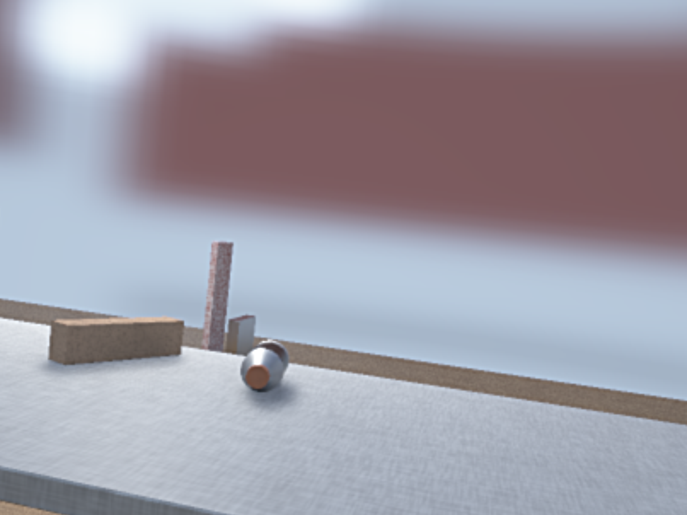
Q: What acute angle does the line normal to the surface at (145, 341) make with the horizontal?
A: 0 degrees.
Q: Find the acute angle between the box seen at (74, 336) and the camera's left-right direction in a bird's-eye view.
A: 54 degrees.
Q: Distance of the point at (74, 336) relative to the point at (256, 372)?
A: 278 mm.
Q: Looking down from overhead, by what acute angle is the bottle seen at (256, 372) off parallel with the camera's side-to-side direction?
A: 89 degrees.
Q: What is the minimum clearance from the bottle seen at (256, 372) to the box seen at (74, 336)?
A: 161 mm.
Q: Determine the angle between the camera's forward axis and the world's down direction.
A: 88 degrees.
